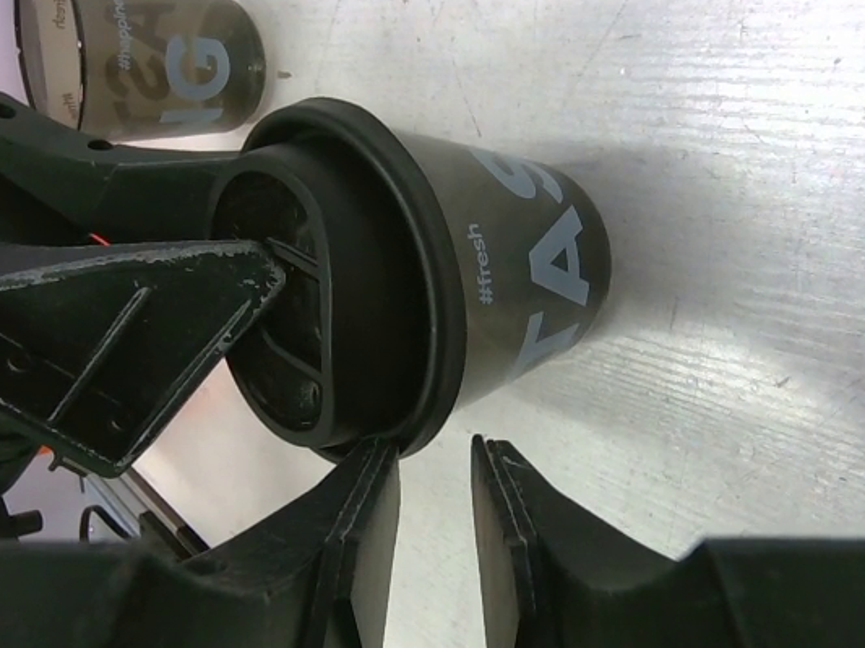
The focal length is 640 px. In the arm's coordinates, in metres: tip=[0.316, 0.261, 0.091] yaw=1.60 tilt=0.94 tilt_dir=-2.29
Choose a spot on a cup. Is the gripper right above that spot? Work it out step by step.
Cup: at (133, 54)
Going straight down, the gripper lands at: (425, 421)
Offset right in the picture: about -0.188 m
Offset up in the picture: about 0.099 m
Picture right, in the arm's axes = (cos(yaw), sin(yaw)) = (cos(1.60), sin(1.60)) = (-0.029, 1.000)
Picture up, in the arm's axes = (-sin(yaw), cos(yaw)) = (-1.000, -0.029)
Move = offset right * picture right + offset up * picture up = -0.188 * (-0.029, 1.000) + 0.099 * (-1.000, -0.029) = (-0.094, -0.191) m
Goal = tip + move = (0.316, 0.261) + (-0.094, -0.191) = (0.222, 0.070) m
Distance to move = sqrt((-0.094)^2 + (-0.191)^2) = 0.213 m
Lined up (within 0.02 m)? 0.213 >= 0.02, so no
